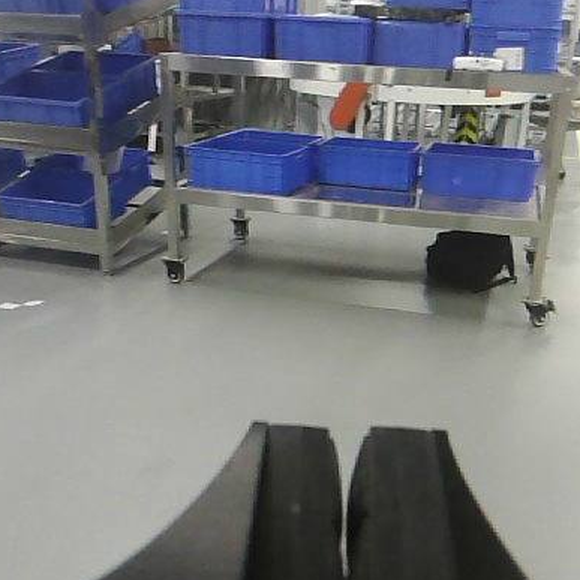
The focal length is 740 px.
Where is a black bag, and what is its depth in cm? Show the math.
Location: (468, 260)
Opposite edges: (426, 262), (513, 262)
Apparent span = 513 - 426 = 87 px
Physical span ≈ 35.2 cm
Distance from the camera = focal length * physical span / apparent span = 740 * 35.2 / 87 = 299.4 cm
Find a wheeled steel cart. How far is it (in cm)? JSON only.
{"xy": [358, 209], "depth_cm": 263.9}
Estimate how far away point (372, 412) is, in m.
1.99
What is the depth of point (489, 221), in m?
2.58
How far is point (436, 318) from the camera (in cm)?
264.8
